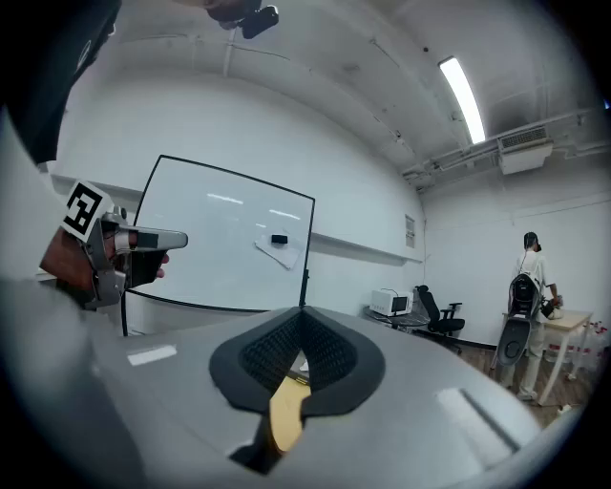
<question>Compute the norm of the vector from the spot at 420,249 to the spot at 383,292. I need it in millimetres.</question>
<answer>About 1762 mm</answer>
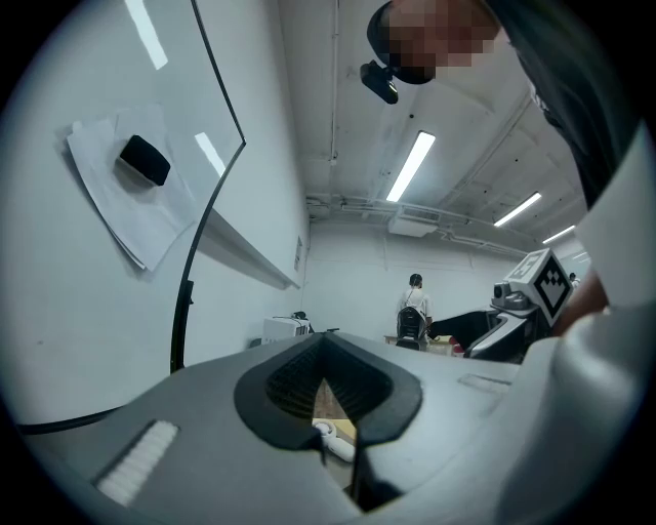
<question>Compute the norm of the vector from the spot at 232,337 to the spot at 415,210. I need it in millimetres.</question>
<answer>About 3544 mm</answer>
